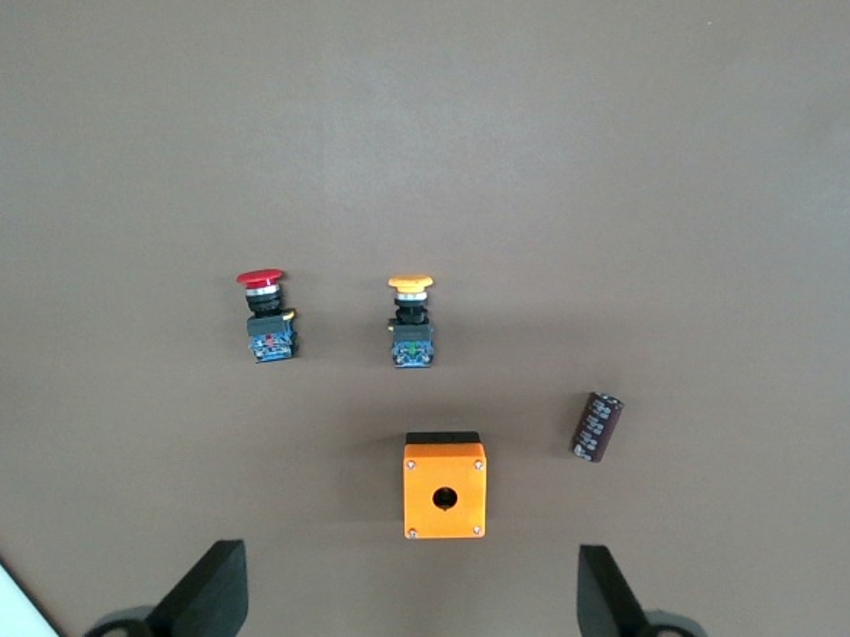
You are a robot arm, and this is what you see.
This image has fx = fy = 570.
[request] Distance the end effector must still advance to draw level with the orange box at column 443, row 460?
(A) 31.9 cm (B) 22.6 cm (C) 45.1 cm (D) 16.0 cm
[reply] (A) 31.9 cm
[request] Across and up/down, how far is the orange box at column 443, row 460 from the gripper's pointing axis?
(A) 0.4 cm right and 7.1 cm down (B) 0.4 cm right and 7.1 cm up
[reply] (A) 0.4 cm right and 7.1 cm down
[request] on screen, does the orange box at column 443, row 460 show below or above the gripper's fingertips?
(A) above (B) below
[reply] (A) above
